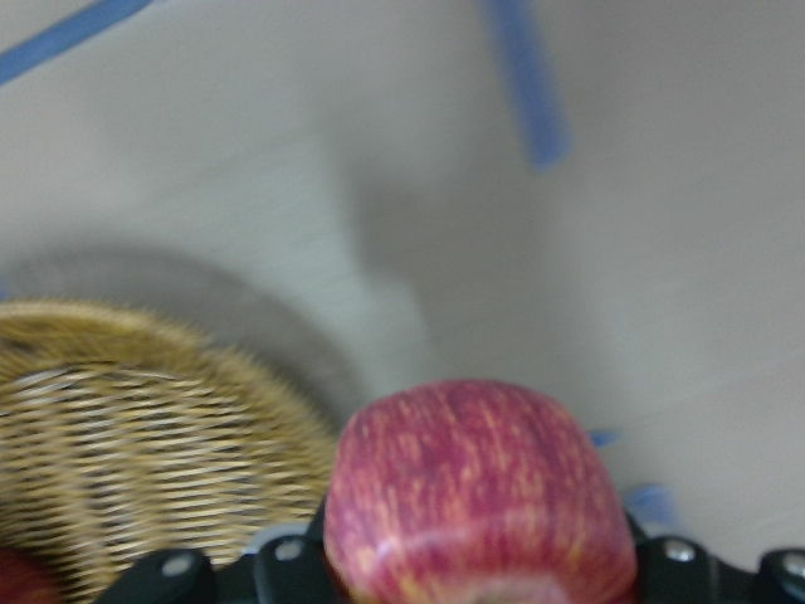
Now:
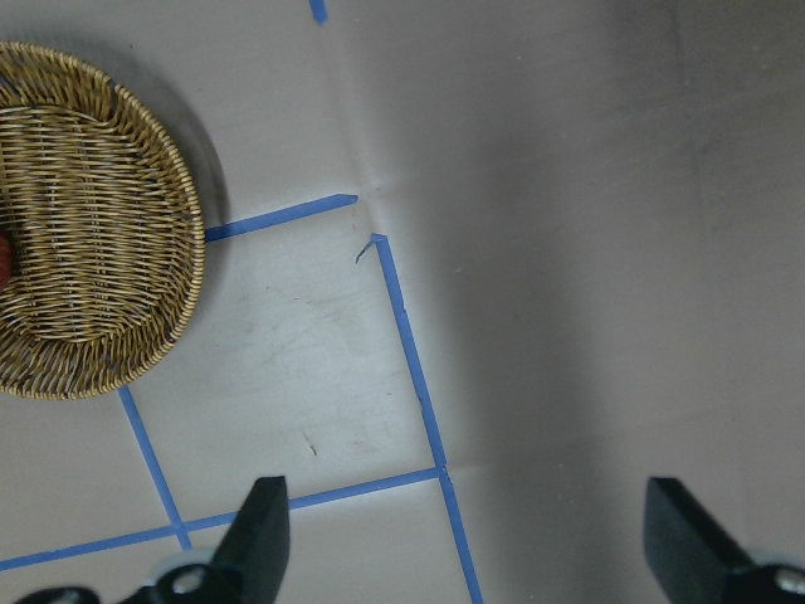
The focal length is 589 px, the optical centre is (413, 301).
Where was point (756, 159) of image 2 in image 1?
out of view
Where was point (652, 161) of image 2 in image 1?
out of view
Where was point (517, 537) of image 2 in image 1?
out of view
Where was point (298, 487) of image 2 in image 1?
out of view
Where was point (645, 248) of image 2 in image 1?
out of view
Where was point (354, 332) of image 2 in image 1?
hidden
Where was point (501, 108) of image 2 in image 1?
out of view
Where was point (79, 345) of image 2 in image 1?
out of view
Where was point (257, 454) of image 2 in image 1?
out of view
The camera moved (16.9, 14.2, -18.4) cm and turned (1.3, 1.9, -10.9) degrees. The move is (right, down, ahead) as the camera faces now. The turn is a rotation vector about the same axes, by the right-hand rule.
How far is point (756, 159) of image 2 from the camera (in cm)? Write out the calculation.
In image 1: out of view, so can't triangulate
Estimated depth: about 42.8 cm
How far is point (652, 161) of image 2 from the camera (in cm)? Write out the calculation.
In image 1: out of view, so can't triangulate
Estimated depth: about 42.9 cm
